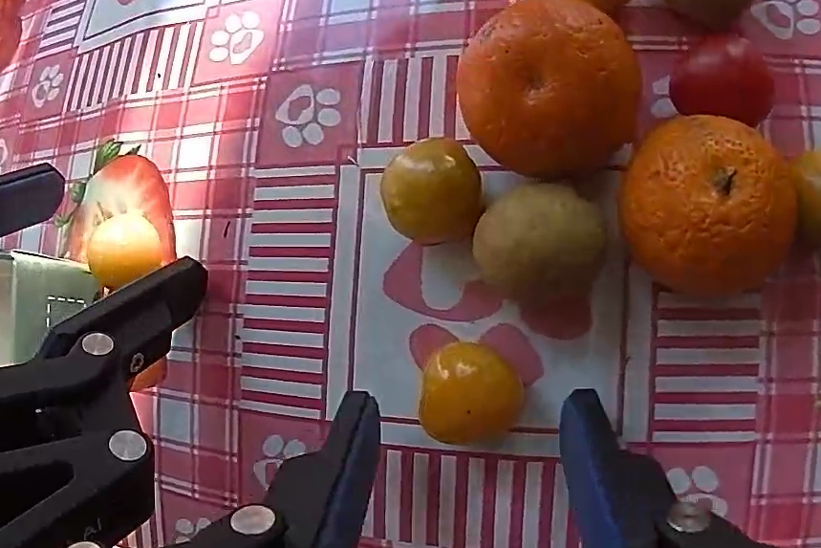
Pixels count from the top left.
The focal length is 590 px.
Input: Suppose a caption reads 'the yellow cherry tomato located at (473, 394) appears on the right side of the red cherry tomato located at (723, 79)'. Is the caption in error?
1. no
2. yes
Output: 2. yes
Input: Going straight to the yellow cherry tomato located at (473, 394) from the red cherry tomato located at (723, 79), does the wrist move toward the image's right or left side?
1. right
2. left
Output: 2. left
